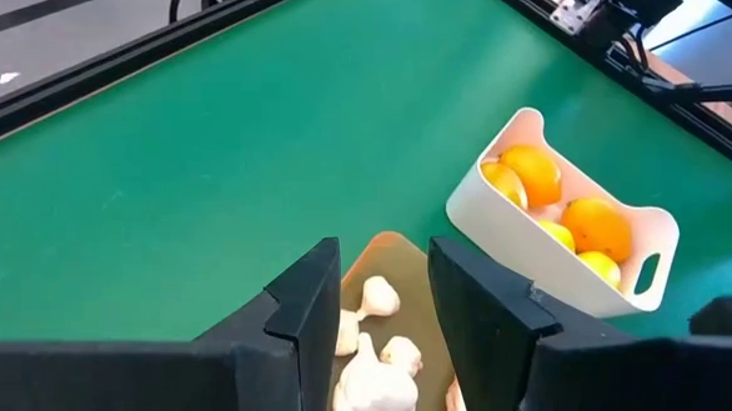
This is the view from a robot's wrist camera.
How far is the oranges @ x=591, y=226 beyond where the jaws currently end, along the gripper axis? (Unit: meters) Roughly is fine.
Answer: 0.28
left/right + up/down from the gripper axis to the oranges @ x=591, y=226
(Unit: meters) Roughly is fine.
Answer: right 0.24, down 0.12
